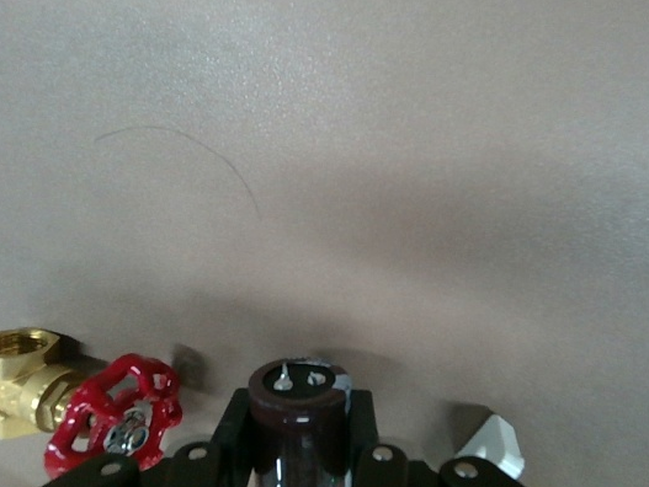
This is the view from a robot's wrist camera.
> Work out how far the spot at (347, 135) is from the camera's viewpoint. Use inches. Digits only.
6
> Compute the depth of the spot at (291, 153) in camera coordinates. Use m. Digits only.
0.16
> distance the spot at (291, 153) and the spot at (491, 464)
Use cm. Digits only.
11
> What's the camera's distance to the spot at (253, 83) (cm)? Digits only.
16
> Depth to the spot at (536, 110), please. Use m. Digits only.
0.15
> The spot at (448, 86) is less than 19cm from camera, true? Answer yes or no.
yes
